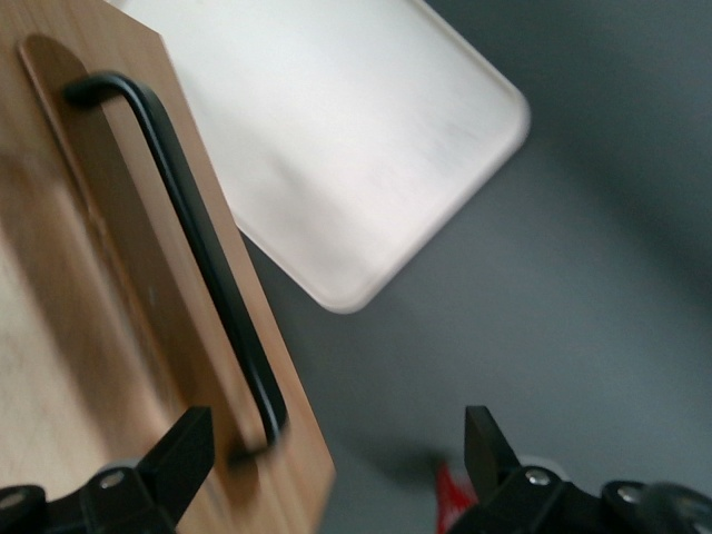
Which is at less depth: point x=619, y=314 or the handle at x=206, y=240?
The nearer one is the handle at x=206, y=240.
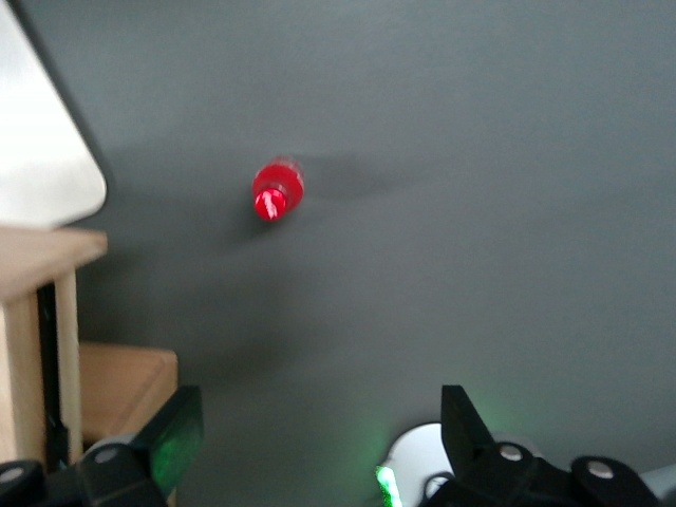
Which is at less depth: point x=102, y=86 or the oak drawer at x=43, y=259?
The nearer one is the oak drawer at x=43, y=259.
